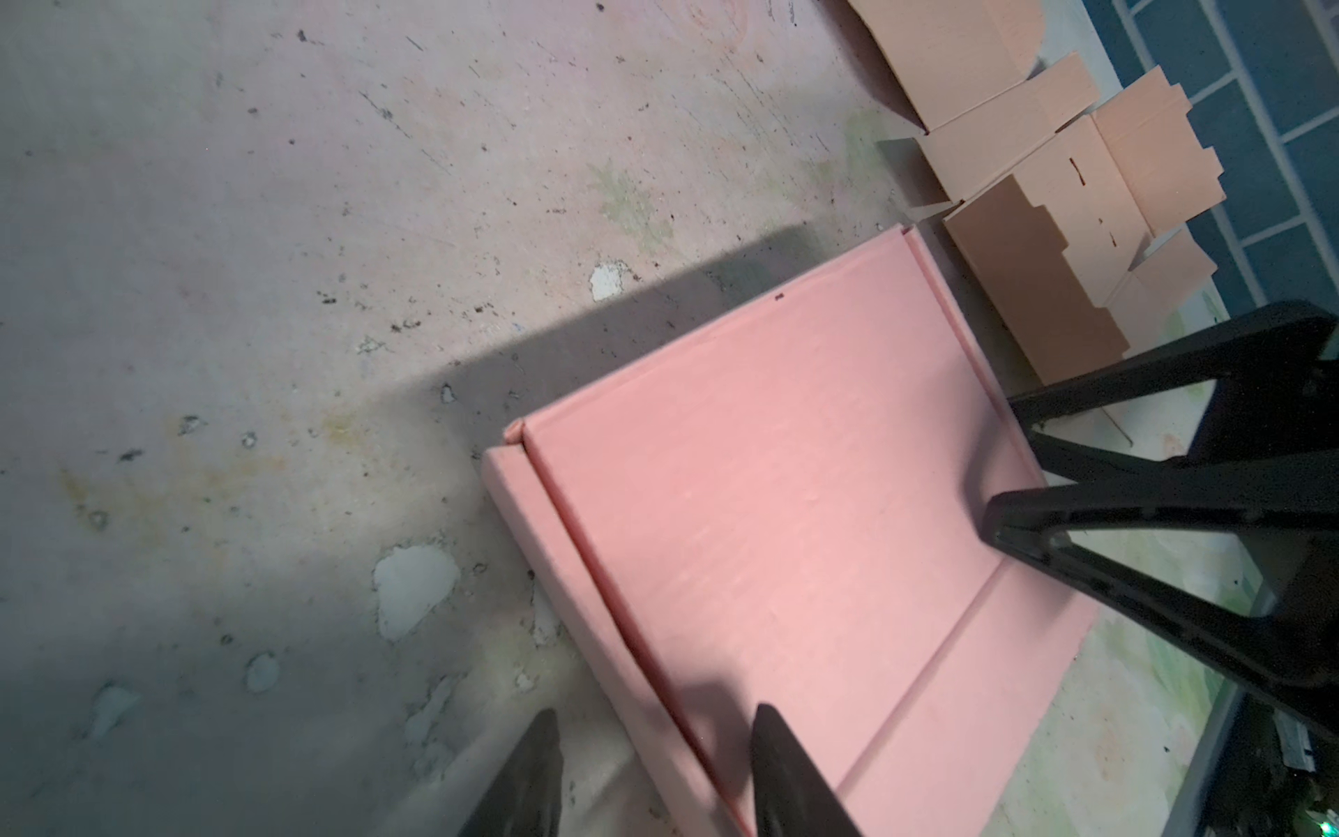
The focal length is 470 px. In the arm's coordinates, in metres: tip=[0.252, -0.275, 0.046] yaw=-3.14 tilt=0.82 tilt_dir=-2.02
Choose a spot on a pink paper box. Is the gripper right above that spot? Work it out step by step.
Pink paper box: at (797, 492)
Going straight down, the gripper lands at: (647, 729)
Error right in the image ≈ 0.038 m
Error up in the image ≈ 0.046 m
Image right, in the arm's axes = (cos(yaw), sin(yaw)) = (cos(-3.14), sin(-3.14)) = (-1.000, -0.002)
Image up, in the arm's axes = (-sin(yaw), cos(yaw)) = (0.002, -1.000)
Move = error right · image right + error up · image up = 0.038 · (-1.000, -0.002) + 0.046 · (0.002, -1.000) = (-0.038, -0.046) m
New position = tip + move = (0.252, -0.275) + (-0.038, -0.046) = (0.214, -0.321) m
Length of the move = √((-0.038)² + (-0.046)²) = 0.060 m
Lined up (within 0.02 m)? 0.060 ≥ 0.02, so no
